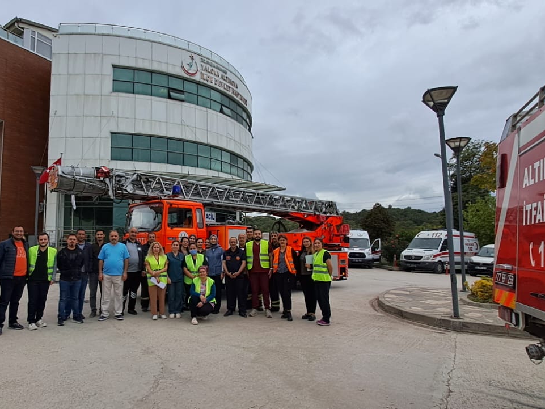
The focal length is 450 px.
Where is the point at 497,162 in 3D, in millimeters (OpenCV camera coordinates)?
(2436, -461, 5253)

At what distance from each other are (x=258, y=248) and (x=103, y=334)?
3.66 metres

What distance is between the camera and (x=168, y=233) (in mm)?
10876

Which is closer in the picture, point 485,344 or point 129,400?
point 129,400

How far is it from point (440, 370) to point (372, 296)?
7.82 metres

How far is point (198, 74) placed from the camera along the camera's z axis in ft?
86.7

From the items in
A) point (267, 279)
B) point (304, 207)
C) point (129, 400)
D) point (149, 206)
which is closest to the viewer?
point (129, 400)

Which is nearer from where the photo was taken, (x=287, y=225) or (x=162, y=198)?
(x=162, y=198)

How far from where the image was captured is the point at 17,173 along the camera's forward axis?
2369cm

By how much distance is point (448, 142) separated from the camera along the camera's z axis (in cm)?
1289

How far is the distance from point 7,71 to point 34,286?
21746 millimetres

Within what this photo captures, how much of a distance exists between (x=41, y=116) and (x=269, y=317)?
22688 mm

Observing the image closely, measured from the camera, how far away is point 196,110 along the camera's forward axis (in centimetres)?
2576

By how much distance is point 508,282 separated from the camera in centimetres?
452

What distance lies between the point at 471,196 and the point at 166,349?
154 ft

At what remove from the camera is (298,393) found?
184 inches

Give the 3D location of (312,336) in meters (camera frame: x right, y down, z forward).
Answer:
(0.63, 2.18, 7.50)

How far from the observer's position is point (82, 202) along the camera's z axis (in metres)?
22.8

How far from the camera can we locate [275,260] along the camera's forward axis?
950 cm

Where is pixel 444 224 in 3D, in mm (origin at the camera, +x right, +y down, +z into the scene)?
(15317, 1852, 42736)

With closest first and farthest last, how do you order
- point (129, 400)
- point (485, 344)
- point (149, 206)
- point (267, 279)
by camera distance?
point (129, 400) → point (485, 344) → point (267, 279) → point (149, 206)

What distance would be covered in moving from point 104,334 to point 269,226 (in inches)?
532

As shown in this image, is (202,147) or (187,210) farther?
(202,147)
